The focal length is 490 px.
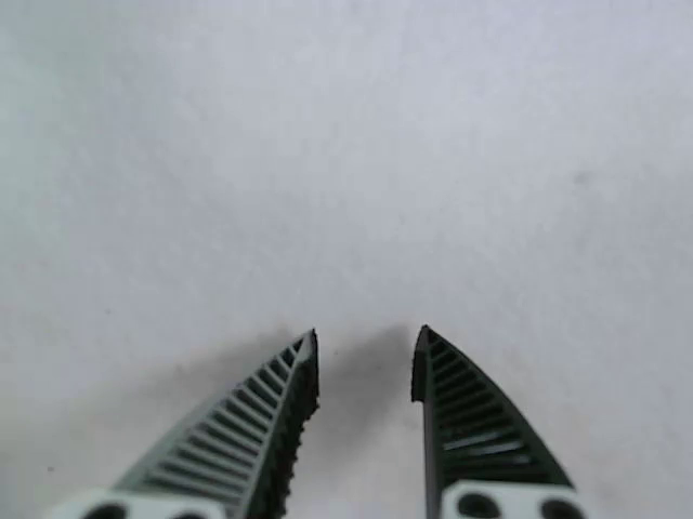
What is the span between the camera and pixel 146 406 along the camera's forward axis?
0.413 feet

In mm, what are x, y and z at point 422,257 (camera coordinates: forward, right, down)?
(134, 21, -1)

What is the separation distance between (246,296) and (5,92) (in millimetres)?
83

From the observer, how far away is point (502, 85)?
0.457 feet

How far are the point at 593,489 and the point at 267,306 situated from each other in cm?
10.1

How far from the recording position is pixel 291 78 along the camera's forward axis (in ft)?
0.442

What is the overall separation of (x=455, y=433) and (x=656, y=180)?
4.02 inches

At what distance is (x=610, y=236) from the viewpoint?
0.139 m

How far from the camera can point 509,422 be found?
9.1cm

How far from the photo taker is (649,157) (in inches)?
5.56

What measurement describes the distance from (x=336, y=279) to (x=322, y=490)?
0.180ft

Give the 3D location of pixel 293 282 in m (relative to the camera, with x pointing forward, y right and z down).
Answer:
(0.131, -0.014, 0.006)

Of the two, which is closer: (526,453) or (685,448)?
(526,453)

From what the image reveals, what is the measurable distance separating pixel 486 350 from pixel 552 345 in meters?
0.019

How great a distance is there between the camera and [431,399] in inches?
3.91

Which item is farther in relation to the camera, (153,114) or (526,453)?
(153,114)

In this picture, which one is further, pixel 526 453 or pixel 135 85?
pixel 135 85

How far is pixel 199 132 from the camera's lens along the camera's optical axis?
132mm

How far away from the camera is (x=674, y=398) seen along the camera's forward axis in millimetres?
137

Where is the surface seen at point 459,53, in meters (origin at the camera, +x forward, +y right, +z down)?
(0.139, 0.032, -0.059)

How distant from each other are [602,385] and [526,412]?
2.3cm
